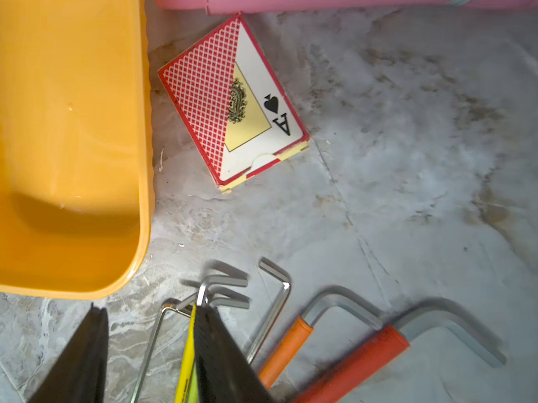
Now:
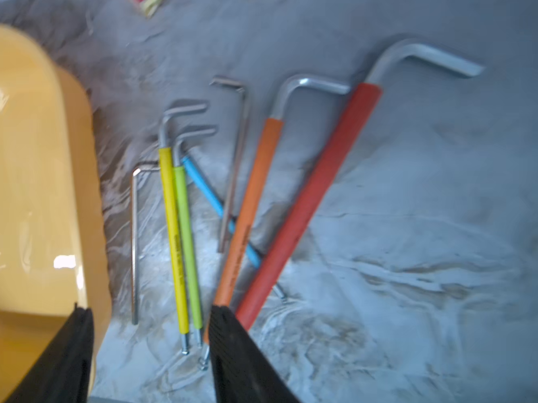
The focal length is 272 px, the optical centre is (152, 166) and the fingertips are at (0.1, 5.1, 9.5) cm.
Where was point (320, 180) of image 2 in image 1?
[334, 389]
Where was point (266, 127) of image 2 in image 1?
[297, 323]
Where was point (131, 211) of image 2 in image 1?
[150, 334]
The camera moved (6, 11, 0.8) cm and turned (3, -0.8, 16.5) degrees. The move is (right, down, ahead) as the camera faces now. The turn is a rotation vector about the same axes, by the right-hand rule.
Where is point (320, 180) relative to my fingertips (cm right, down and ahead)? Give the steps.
In image 1: (334, 389)
Lens distortion: small, but non-square pixels can throw off triangulation
Estimated depth: about 17.7 cm
Right of the camera = (x - centre x) * depth / focal length = (320 - 152) * 17.7 / 272 = 10.9 cm
Down from the camera = (y - centre y) * depth / focal length = (180 - 166) * 17.7 / 272 = 0.9 cm
Offset = (right, down, depth) - fingertips = (10.9, 0.9, 17.7) - (0.1, 5.1, 9.5) = (10.8, -4.2, 8.2) cm
If I closed now, would that point be between the fingertips? no
